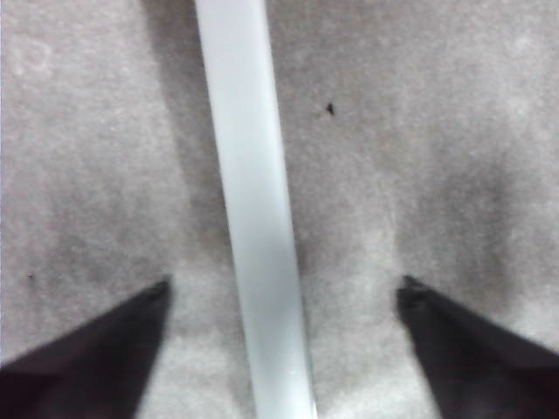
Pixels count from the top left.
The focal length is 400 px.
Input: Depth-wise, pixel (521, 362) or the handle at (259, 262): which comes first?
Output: Pixel (521, 362).
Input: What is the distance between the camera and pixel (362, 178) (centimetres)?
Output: 13.6 centimetres.
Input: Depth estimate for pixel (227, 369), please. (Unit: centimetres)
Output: 13.5 centimetres.
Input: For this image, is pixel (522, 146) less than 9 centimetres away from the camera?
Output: No.
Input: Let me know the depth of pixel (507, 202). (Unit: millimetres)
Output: 137 millimetres.
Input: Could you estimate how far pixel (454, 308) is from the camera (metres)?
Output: 0.106 metres.
